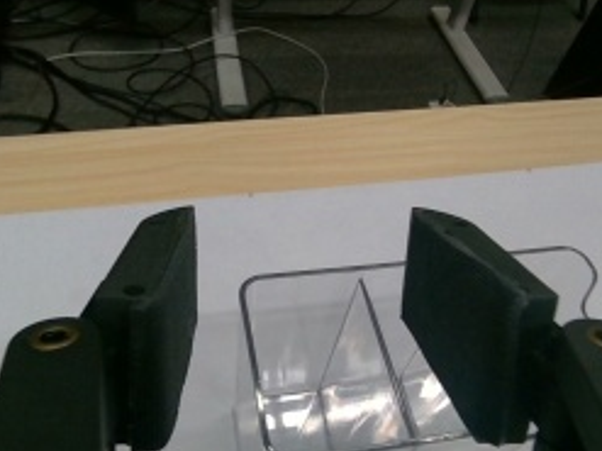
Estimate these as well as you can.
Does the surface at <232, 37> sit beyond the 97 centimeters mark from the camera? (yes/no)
yes
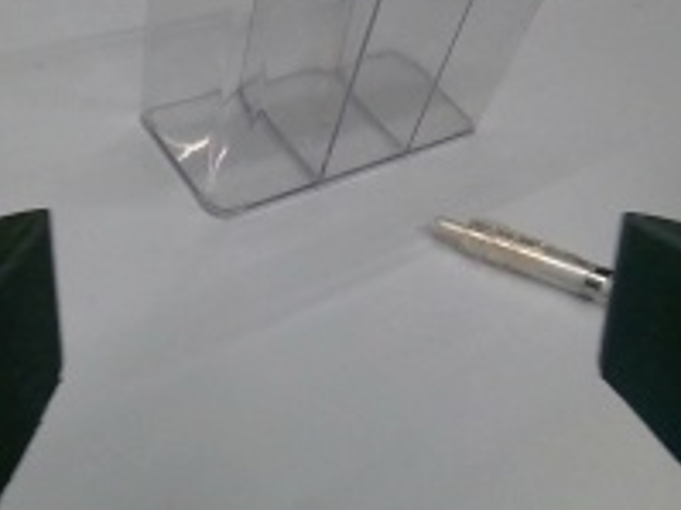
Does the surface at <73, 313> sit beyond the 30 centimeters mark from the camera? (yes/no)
no
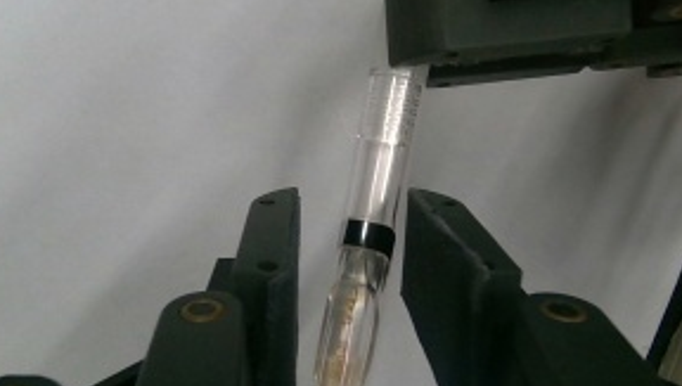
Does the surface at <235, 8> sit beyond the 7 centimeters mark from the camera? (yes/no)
yes
